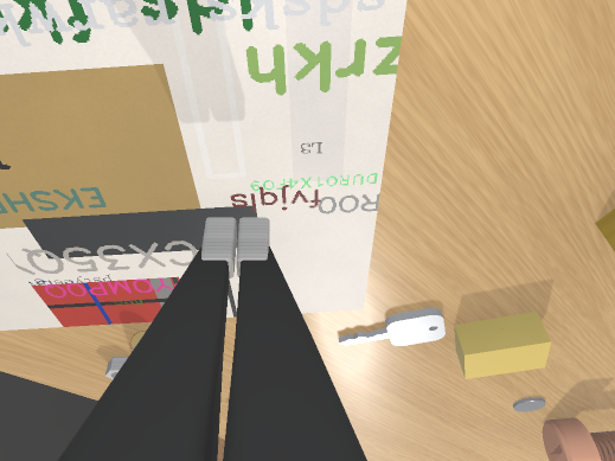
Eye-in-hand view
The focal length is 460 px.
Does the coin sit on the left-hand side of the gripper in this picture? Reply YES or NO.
NO
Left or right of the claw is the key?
right
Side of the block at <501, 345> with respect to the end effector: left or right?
right
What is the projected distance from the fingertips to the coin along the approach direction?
~2cm
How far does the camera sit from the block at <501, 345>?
~20cm
